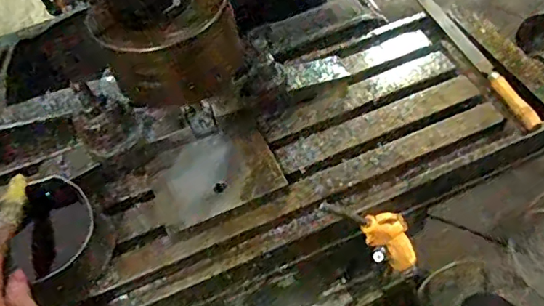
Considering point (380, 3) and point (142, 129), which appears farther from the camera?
point (380, 3)

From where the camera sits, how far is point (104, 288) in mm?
516

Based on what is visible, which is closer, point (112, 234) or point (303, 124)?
point (112, 234)

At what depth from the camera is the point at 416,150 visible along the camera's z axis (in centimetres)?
56.3

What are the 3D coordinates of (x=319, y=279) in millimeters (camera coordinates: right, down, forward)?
(58, 154, 647)

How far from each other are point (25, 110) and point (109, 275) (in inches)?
10.15

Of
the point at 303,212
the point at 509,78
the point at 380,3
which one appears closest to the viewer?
the point at 303,212

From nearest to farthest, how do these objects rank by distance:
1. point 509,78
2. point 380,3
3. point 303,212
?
1. point 303,212
2. point 509,78
3. point 380,3

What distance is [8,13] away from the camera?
5.342 feet

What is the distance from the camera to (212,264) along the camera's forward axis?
526mm

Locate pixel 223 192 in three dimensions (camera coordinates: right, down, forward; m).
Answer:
(-0.050, 0.040, 0.546)

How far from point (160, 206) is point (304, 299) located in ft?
0.731

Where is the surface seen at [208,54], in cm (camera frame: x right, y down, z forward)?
(-6.8, -10.6, 56.3)

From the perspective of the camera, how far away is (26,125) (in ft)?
2.138

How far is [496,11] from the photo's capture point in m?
2.121

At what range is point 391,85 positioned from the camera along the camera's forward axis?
2.052 ft

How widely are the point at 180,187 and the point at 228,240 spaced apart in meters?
0.073

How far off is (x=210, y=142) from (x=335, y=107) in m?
0.153

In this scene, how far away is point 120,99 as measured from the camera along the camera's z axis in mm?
543

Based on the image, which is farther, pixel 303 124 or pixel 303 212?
pixel 303 124

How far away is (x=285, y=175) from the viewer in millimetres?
565

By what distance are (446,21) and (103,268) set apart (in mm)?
504

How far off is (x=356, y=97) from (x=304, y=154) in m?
0.102
